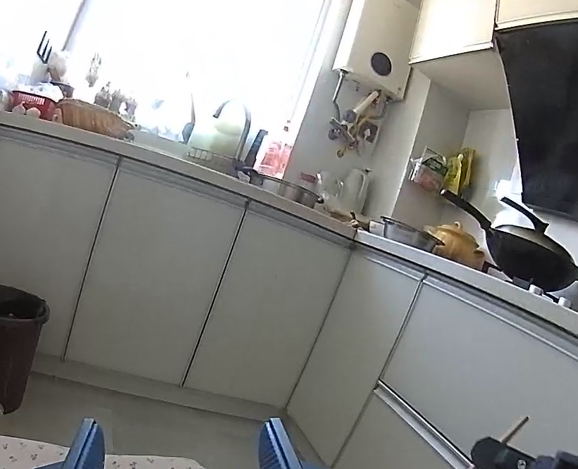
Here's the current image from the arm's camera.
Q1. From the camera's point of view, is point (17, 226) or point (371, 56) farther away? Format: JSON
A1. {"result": "point (371, 56)"}

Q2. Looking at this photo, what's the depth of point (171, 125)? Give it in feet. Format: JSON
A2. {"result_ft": 5.9}

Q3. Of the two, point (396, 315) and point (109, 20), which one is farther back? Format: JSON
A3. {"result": "point (109, 20)"}

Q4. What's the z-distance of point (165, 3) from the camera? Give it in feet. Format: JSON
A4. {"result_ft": 5.8}

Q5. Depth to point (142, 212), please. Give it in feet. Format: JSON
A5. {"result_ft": 4.0}

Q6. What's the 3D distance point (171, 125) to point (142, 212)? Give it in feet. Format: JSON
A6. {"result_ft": 2.3}

